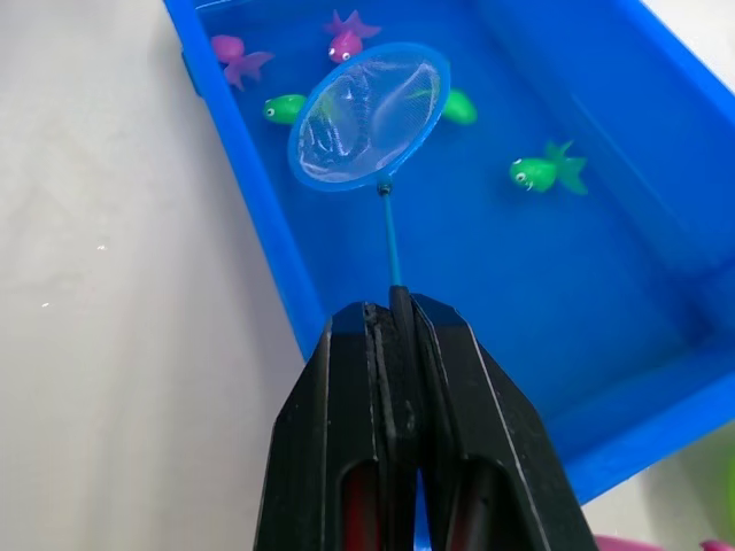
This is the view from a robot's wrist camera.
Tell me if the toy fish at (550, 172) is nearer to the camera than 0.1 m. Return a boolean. false
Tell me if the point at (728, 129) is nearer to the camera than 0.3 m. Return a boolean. true
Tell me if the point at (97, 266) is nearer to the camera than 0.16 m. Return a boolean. false
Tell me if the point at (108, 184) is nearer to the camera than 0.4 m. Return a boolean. true
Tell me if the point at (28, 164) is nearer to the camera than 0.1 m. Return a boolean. false
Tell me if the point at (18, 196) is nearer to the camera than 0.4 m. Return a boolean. true
